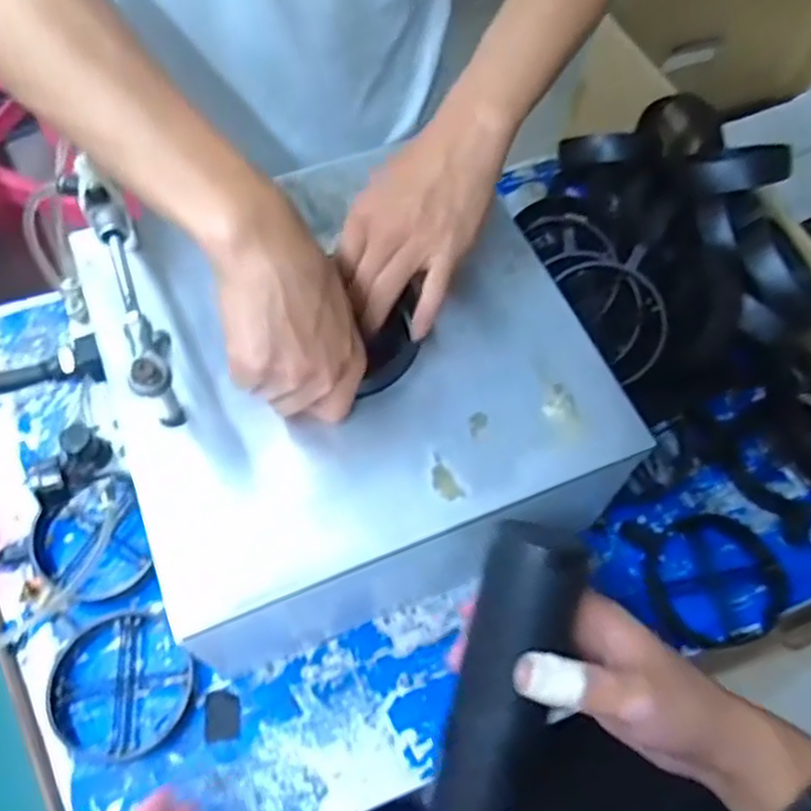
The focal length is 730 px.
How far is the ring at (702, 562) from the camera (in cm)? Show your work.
Edges: (643, 581), (788, 581)
Actual size ≈ 11.2 cm
Apparent size = 788 - 643 = 145 px
Depth = focal length * actual size / apparent size = 730 * 11.2 / 145 = 56.4 cm
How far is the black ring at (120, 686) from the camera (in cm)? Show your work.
Edges: (121, 611), (121, 762)
Actual size ≈ 10.7 cm
Apparent size = 762 - 611 = 151 px
Depth = focal length * actual size / apparent size = 730 * 10.7 / 151 = 51.7 cm
